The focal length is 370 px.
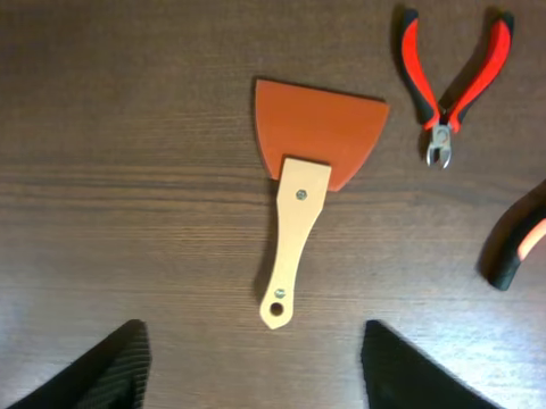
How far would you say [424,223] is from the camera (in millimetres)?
284

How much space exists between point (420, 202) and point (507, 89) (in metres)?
0.100

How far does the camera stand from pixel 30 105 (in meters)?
0.291

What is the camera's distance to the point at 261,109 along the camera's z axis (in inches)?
10.86

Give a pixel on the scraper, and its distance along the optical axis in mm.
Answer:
(302, 193), 269 mm

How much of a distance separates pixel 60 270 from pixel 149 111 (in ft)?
0.511

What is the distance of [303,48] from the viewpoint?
0.276 meters

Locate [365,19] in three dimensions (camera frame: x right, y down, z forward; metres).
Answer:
(0.067, -0.135, 0.272)

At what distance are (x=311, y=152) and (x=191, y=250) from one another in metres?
0.122

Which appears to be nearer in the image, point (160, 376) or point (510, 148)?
point (510, 148)

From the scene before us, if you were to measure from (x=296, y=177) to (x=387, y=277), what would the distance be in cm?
10.6

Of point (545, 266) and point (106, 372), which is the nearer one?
point (106, 372)

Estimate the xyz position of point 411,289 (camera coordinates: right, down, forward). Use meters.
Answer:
(0.106, 0.065, 0.290)

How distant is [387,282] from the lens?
29.0 cm

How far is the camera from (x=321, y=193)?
269mm

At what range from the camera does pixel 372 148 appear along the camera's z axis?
0.904 feet

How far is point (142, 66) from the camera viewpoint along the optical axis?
0.283 metres

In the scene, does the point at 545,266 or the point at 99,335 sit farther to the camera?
the point at 99,335
